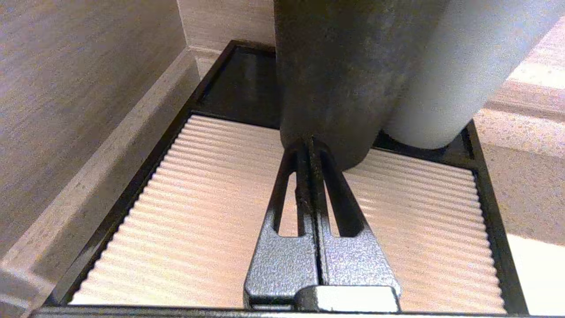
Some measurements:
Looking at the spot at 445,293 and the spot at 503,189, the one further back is the spot at 503,189.
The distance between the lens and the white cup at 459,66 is 0.148 m.
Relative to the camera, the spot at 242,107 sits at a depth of 0.220 m.
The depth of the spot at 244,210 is 0.166 m.
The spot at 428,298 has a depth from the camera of 0.145 m.
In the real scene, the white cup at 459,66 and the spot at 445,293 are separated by 0.117 m, point to point.
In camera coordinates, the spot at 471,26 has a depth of 0.132 m.
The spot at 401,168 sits 0.189 m from the camera.
